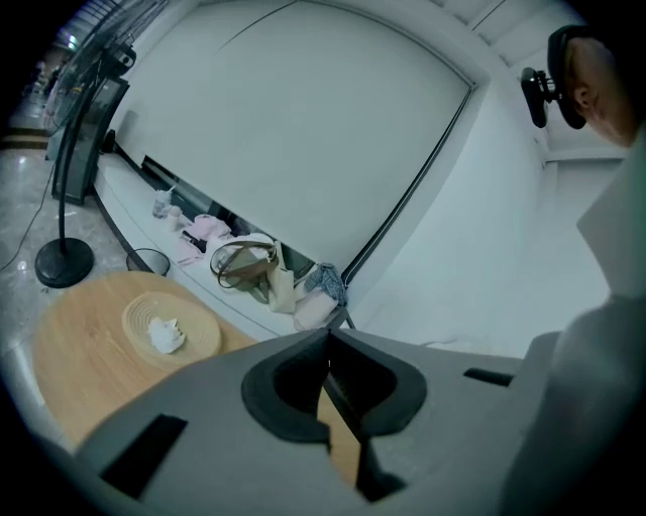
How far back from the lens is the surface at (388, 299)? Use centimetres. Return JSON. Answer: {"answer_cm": 65.4}
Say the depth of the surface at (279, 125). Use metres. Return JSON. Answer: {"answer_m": 0.633}
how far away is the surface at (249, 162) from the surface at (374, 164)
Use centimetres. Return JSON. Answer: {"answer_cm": 66.6}
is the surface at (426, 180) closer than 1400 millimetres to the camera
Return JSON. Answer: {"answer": true}
